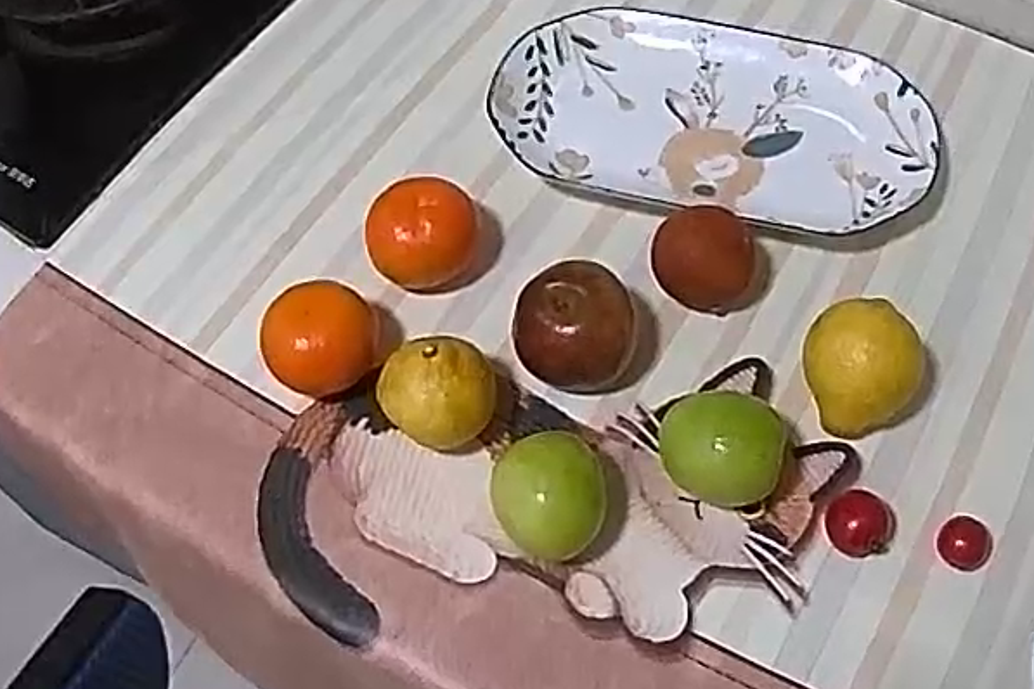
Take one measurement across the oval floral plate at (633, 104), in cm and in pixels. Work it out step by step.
True size ≈ 27.9 cm
Opposite edges: (492, 79), (941, 160)
Size in pixels = √((941 - 492)² + (160 - 79)²) = 456 px
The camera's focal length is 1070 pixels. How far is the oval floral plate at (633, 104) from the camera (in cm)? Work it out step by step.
Distance from the camera = focal length · true size / size in pixels = 1070 · 27.9 / 456 = 65.5 cm
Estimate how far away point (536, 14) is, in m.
0.722
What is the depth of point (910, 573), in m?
0.489
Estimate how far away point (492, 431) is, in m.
0.540
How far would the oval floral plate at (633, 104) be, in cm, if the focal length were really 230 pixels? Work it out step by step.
Distance from the camera = focal length · true size / size in pixels = 230 · 27.9 / 456 = 14.1 cm
